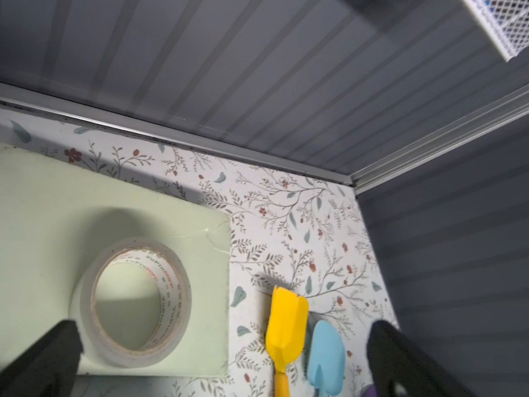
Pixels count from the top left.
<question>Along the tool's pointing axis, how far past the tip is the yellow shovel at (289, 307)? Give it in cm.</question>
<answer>23.5 centimeters</answer>
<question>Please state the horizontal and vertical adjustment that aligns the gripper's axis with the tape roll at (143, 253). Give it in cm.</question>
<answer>7.5 centimeters left; 11.2 centimeters down</answer>
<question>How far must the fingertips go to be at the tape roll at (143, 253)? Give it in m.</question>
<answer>0.207 meters</answer>
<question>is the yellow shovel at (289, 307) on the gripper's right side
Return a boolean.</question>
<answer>True</answer>
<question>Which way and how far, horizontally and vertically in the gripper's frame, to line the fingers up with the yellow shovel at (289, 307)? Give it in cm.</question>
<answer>9.7 centimeters right; 27.8 centimeters down</answer>
